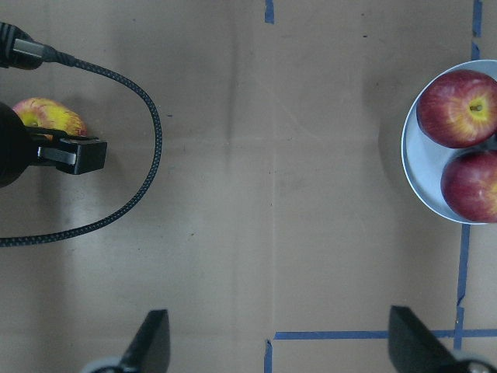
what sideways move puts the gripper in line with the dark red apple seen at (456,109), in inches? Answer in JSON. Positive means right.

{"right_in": 7.4}

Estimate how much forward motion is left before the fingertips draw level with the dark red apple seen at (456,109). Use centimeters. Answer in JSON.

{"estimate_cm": 20.4}

